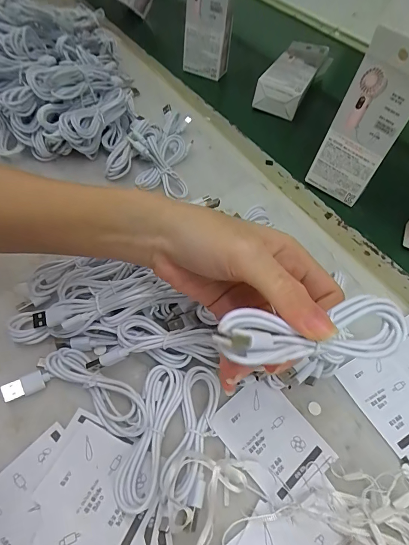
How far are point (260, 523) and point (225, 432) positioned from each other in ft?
0.184

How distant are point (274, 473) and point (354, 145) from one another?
32.4cm

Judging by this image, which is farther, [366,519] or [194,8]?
[194,8]

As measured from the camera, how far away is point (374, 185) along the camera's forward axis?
41.7 centimetres

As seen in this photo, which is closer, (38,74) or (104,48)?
(38,74)

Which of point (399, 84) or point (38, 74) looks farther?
point (38, 74)

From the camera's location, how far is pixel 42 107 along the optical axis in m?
0.364

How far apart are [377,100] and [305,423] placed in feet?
0.993

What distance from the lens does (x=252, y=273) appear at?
155 mm

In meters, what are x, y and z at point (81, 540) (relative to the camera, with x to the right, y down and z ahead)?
(-0.073, 0.159, 0.199)

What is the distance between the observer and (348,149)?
0.367 metres

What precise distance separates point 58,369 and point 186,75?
21.33 inches

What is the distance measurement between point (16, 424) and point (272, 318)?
0.201 meters

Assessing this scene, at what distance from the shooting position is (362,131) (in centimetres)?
34.6

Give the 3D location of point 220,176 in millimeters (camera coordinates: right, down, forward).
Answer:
(21, -123, 429)

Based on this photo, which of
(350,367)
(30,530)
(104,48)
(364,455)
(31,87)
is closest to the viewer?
(30,530)

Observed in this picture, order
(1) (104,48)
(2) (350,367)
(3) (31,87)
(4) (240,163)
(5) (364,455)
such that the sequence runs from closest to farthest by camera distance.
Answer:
(5) (364,455) < (2) (350,367) < (3) (31,87) < (4) (240,163) < (1) (104,48)

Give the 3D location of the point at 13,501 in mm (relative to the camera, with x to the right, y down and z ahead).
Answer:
(-120, 144, 209)

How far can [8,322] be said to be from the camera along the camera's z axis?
266mm

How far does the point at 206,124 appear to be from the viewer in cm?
47.0

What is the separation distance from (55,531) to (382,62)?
438mm

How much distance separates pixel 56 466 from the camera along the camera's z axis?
221 millimetres

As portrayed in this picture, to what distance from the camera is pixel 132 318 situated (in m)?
0.261
